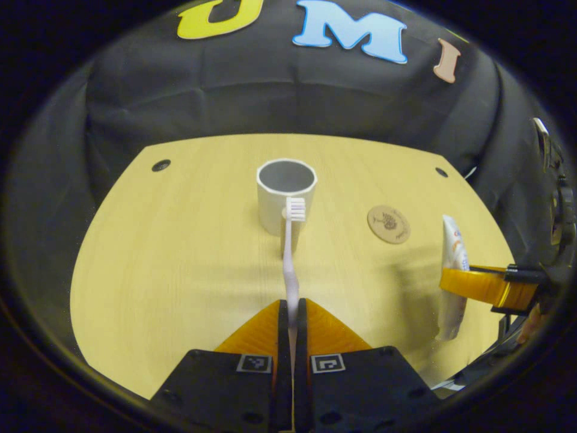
dist the pale wooden desktop at pixel column 173, row 271 to the white toothbrush at pixel column 291, row 285: 23 cm
the white cup at pixel column 280, row 195 ↔ the coaster at pixel column 388, row 224 distance: 24 cm
range point column 306, row 305 to point column 131, row 154: 83 cm
viewer distance to the pale wooden desktop at pixel column 173, row 271: 26 cm
the coaster at pixel column 388, row 224 or point column 306, row 305 farther away: The coaster at pixel column 388, row 224
distance camera to the white toothbrush at pixel column 291, row 285: 13 cm
